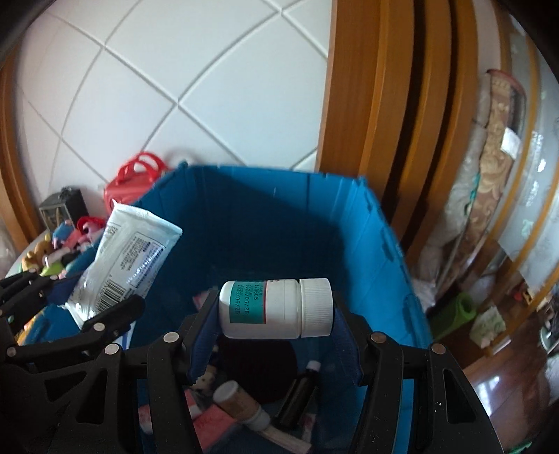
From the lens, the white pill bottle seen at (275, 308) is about 10.0 centimetres away.
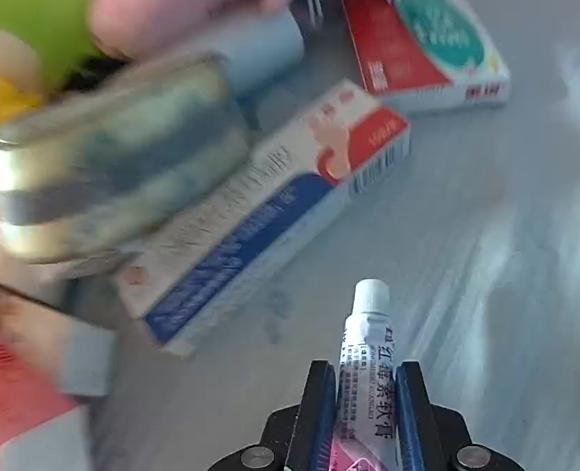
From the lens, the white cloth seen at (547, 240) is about 15.2 centimetres away.
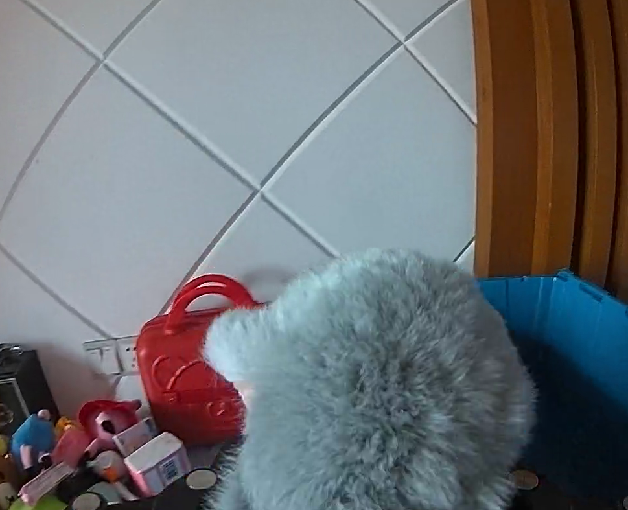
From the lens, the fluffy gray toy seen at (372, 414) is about 6.4 centimetres away.
